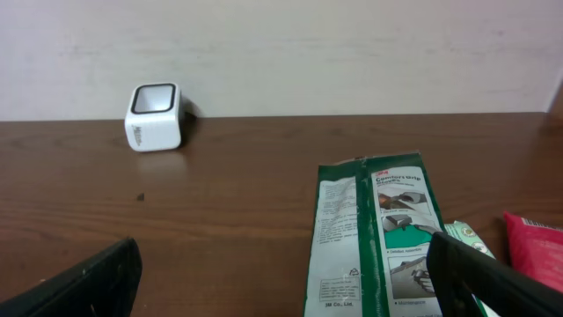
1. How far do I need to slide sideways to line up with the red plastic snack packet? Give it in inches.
9.4 right
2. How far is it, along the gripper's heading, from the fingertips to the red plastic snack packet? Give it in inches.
5.5
